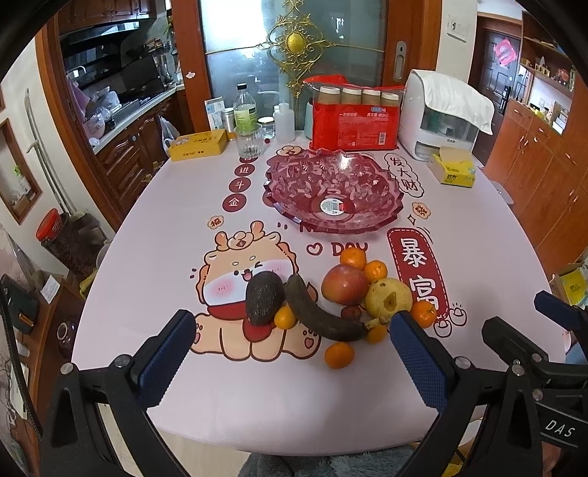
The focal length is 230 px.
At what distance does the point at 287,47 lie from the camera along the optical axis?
0.560 metres

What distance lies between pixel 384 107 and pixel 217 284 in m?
0.639

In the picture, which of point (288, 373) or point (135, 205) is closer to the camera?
point (288, 373)

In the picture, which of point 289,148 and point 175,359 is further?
point 289,148

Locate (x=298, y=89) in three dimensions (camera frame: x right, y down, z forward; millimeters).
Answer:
(18, -515, 682)

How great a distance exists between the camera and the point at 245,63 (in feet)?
1.978

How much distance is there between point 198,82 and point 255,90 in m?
0.207

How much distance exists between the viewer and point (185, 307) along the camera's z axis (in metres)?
0.344

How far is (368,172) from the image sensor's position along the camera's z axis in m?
0.501

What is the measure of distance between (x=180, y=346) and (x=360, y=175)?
512mm

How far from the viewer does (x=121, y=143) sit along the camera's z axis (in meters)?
1.132

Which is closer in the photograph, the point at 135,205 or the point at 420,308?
the point at 420,308

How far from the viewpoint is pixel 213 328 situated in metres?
0.323

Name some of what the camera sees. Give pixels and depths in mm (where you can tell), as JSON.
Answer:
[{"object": "bench", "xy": [171, 225], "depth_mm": 469}, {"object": "glass bowl", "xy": [333, 187]}]

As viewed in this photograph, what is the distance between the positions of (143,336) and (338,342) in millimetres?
318

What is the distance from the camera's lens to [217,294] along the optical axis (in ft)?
1.188

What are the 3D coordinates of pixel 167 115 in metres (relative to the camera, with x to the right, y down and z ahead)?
(-1.123, -1.115, 1.629)

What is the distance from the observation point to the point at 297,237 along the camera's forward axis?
44.0 cm
